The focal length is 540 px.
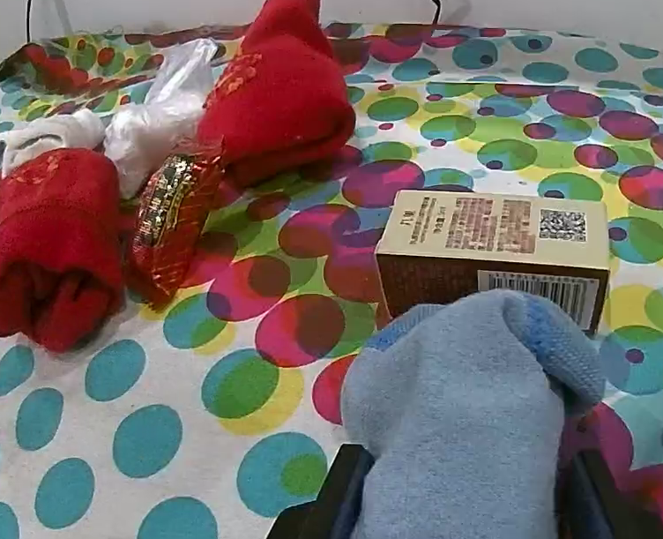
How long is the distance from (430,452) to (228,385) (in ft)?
0.278

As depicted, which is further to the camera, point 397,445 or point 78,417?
point 78,417

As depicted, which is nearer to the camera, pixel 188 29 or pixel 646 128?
pixel 646 128

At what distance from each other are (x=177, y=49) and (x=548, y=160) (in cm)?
18.5

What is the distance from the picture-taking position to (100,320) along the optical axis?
0.193m

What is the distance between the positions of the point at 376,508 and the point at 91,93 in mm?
405

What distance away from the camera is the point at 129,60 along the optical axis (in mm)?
404

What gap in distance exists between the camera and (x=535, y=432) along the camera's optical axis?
87 mm

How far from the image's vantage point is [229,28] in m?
0.385

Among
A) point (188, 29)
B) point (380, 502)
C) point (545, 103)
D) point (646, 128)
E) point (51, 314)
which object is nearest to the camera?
point (380, 502)

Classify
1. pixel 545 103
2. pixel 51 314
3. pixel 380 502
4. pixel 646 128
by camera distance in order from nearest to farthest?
pixel 380 502 < pixel 51 314 < pixel 646 128 < pixel 545 103

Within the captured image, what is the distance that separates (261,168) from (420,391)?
14.1 cm

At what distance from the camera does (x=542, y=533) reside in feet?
0.256

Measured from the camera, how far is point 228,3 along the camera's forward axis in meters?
0.375

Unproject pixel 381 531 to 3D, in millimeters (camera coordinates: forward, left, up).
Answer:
(83, -7, -43)

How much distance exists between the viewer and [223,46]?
0.369m

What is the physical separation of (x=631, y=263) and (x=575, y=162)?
0.195ft

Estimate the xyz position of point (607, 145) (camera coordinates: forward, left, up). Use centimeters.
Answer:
(20.5, -11.4, 5.6)

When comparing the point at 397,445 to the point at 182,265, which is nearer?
the point at 397,445

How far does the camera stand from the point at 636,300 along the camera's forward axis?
0.146 meters

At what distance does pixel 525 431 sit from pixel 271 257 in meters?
0.126

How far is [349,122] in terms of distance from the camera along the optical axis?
216 mm

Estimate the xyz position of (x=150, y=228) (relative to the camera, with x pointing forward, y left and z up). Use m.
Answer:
(0.191, 0.067, 0.015)
